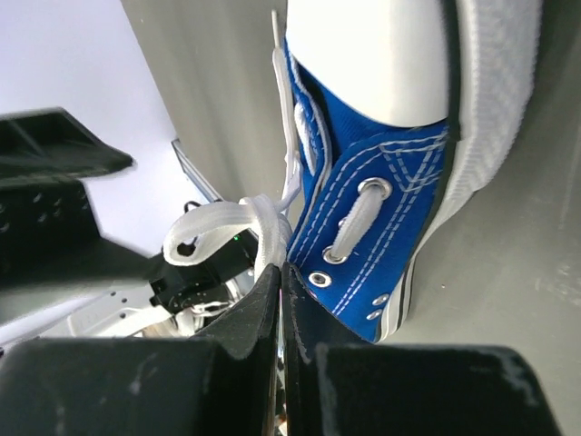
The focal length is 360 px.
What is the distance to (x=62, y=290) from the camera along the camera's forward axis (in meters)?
0.17

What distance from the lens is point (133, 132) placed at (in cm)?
66.9

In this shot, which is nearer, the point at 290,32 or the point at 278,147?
the point at 290,32

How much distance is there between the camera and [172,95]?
513mm

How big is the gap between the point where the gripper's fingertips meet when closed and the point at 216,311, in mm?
783

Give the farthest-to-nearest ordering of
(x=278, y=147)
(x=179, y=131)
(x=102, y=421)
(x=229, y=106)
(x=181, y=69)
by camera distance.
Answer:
1. (x=179, y=131)
2. (x=181, y=69)
3. (x=229, y=106)
4. (x=278, y=147)
5. (x=102, y=421)

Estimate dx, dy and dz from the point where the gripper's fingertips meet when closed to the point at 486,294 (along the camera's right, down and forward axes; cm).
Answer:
(9.1, 1.3, 0.9)

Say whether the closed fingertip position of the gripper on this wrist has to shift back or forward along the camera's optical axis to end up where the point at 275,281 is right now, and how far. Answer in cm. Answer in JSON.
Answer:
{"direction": "back", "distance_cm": 3.1}

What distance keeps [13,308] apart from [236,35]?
20.6 centimetres

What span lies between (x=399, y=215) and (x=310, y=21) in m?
0.07

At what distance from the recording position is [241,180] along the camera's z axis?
418 mm

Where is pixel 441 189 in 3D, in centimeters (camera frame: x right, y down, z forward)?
(4.6, -1.0, 10.8)

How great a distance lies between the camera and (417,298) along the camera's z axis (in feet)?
0.69

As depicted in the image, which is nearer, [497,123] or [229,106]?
[497,123]

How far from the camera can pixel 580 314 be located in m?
0.12

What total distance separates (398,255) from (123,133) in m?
0.66

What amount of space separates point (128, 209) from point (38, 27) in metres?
0.35

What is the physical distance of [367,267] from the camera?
135mm

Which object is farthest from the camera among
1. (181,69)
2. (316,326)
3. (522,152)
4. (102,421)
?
(181,69)

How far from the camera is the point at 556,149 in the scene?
0.10 meters

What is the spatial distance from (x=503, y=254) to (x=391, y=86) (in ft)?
0.30

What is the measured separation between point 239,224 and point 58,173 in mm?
76

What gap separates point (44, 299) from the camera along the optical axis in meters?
0.17

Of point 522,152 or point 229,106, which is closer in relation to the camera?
point 522,152

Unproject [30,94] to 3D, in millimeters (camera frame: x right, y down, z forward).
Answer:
(-407, -198, 550)

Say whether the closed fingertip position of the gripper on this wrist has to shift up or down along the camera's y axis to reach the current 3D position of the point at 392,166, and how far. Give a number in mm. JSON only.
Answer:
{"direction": "up", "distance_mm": 36}

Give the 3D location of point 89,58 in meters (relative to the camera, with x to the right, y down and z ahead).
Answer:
(-0.323, -0.261, 0.566)
